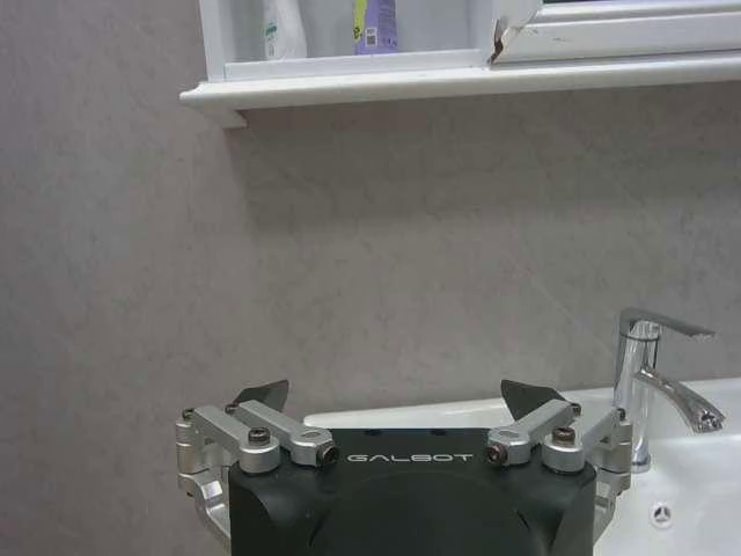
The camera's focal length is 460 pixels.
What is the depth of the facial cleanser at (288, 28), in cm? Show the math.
Actual size ≈ 4.0 cm
Endpoints: (264, 30), (303, 28)
Apparent size = sqrt((303 - 264)^2 + (30 - 28)^2) = 39 px
Depth = focal length * actual size / apparent size = 460 * 4.0 / 39 = 47.2 cm
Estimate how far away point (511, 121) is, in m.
0.551
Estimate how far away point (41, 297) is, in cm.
57.7
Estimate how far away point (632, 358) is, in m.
0.510
